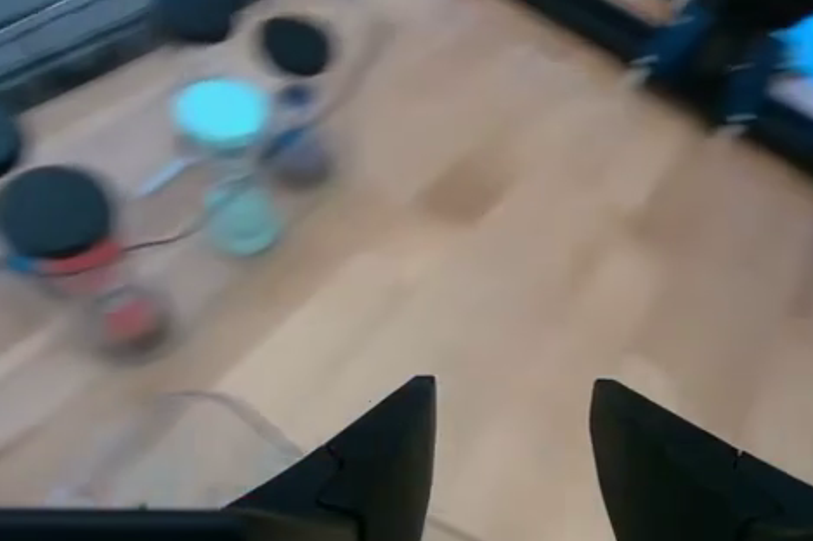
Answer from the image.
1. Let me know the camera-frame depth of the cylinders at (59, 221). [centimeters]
That's 22.9 centimeters.
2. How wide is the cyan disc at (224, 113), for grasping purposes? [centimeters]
Probably around 4.5 centimeters.
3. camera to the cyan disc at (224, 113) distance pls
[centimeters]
It's roughly 28.5 centimeters from the lens.
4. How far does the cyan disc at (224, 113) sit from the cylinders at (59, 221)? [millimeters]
Roughly 96 millimeters in a straight line.
